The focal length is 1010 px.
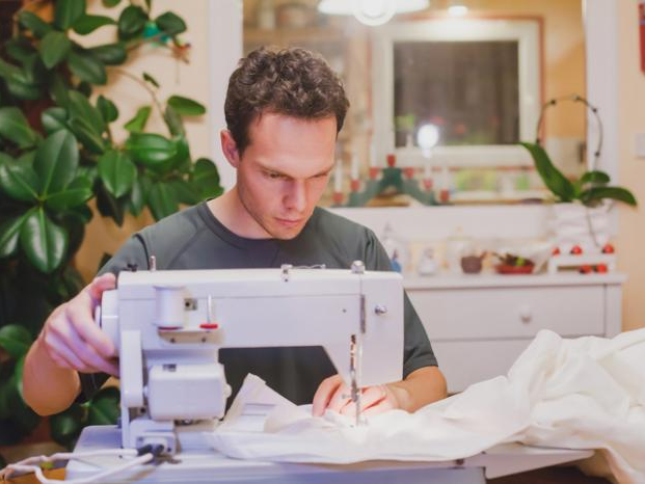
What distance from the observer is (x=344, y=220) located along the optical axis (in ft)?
6.56

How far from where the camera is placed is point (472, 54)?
3.74 metres

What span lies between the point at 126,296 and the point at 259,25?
2.42 m

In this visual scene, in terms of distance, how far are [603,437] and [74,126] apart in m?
2.16

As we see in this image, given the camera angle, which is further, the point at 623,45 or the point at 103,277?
the point at 623,45

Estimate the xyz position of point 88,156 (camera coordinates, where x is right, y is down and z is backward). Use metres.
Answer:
(-0.75, -0.27, -3.21)

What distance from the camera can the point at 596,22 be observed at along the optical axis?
12.3 feet

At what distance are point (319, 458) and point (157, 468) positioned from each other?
212mm

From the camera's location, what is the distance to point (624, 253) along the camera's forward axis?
3743 mm

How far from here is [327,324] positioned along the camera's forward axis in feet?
4.69

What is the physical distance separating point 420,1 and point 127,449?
2.68m

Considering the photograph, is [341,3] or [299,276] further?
[341,3]

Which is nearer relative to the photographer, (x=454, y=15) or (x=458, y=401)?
(x=458, y=401)

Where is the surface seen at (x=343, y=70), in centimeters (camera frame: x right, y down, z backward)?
(8, -63, -371)

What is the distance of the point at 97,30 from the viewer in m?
3.49

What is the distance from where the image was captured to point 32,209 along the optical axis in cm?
289

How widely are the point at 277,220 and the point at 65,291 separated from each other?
1.58 meters

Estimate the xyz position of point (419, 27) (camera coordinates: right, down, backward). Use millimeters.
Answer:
(357, -792, -3719)

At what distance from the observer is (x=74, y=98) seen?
313 cm

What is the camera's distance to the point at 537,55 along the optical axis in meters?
3.77

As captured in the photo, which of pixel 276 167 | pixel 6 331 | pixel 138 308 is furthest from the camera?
pixel 6 331

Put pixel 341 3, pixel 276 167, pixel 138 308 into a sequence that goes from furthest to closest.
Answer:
1. pixel 341 3
2. pixel 276 167
3. pixel 138 308

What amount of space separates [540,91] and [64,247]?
6.23ft
